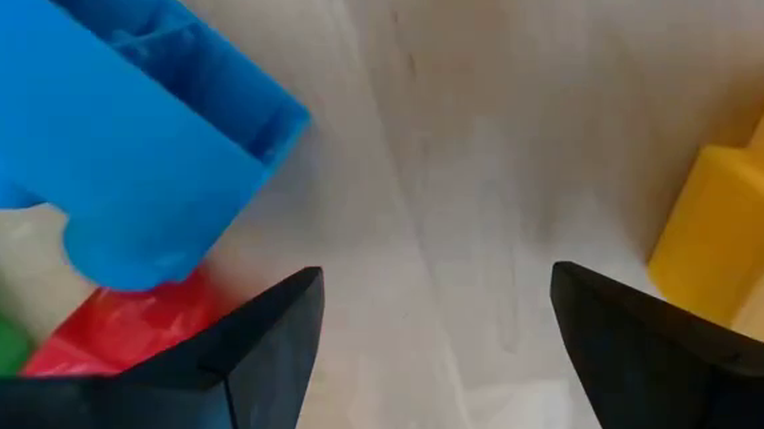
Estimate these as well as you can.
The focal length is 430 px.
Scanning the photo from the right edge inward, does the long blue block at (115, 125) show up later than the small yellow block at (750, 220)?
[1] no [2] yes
2
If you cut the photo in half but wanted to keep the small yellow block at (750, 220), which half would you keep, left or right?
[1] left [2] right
2
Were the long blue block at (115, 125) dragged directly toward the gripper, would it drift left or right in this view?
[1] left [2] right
2
